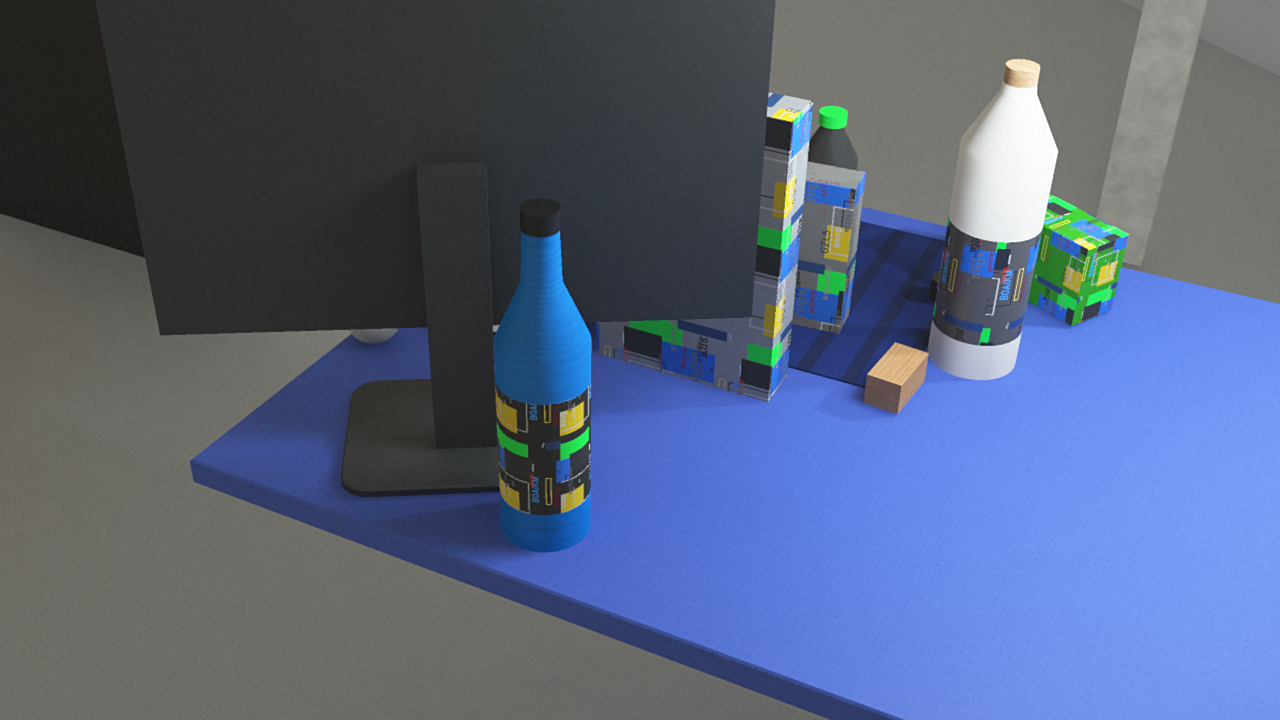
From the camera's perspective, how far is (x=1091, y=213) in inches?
144.91

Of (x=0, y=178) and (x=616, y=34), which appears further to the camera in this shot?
(x=0, y=178)

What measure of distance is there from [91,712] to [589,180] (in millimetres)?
1474

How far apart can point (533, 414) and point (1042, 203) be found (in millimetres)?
537

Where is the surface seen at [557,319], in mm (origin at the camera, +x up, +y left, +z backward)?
(31, 62, -1080)

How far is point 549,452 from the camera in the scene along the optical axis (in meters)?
1.128

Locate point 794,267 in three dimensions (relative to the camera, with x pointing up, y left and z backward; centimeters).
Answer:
(8.7, -14.5, -133.5)

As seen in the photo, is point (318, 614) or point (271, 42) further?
point (318, 614)

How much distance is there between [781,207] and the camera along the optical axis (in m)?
1.258

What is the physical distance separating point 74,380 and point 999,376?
2164 millimetres

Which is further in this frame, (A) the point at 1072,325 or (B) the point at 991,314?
(A) the point at 1072,325

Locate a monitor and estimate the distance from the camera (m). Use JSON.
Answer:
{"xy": [431, 178], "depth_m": 1.136}

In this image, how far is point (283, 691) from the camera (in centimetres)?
224.7

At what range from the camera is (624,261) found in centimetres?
122.5

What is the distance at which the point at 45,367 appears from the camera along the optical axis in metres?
2.988

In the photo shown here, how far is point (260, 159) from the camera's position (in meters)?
1.142

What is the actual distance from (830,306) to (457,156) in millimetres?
471

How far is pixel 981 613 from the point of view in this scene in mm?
1135
